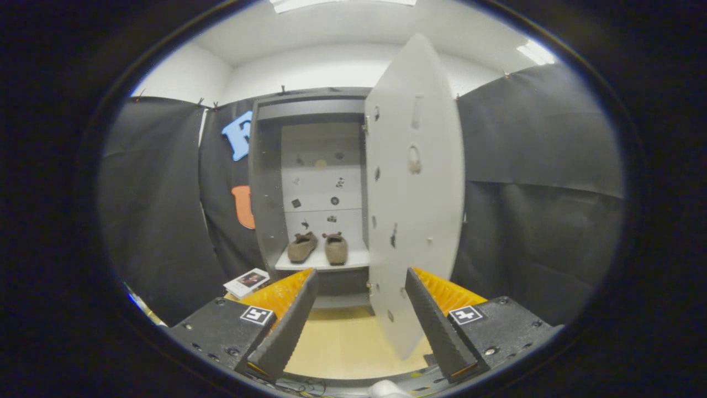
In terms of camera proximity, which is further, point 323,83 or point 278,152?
point 323,83

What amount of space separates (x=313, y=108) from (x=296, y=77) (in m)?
0.817

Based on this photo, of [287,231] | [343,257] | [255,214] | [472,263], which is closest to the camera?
[255,214]

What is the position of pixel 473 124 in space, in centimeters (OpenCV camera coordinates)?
(74.0, -60.2, 87.7)

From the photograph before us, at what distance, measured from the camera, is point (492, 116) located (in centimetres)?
70.4

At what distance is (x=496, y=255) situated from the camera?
853mm

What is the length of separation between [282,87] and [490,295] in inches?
82.82

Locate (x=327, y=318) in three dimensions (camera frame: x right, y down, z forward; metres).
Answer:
(-0.134, 0.548, 0.626)

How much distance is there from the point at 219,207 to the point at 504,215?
168.1cm

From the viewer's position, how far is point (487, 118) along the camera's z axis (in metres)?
0.747

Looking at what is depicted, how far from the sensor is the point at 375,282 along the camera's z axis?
53.7cm

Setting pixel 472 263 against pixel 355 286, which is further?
pixel 472 263

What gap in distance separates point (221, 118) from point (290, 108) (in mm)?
786

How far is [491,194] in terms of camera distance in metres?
0.876

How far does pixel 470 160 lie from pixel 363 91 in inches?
33.99

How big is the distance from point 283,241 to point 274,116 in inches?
21.08

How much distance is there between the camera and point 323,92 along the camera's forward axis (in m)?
0.909

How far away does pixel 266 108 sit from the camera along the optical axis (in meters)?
0.445

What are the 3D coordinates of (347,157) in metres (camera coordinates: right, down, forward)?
(-0.048, -0.247, 0.778)

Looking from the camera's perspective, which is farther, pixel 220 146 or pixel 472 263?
pixel 472 263

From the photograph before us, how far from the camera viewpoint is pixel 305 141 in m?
0.733

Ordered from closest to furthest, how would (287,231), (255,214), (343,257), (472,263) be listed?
(255,214)
(343,257)
(287,231)
(472,263)

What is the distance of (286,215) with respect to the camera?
756mm
